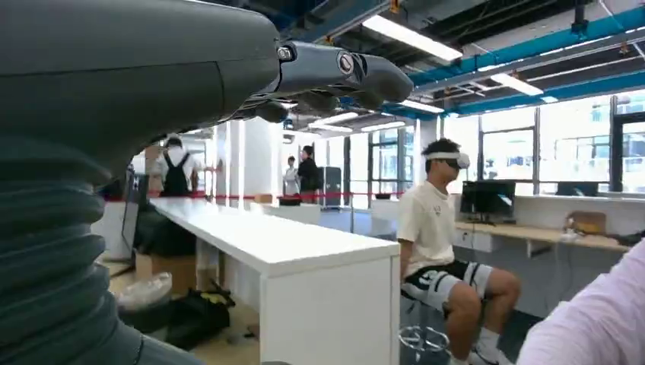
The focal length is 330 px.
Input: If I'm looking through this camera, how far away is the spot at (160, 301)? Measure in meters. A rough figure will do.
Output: approx. 0.57 m
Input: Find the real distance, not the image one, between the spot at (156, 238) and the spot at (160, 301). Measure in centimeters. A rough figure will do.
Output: approx. 44 cm
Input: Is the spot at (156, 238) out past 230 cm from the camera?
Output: nope
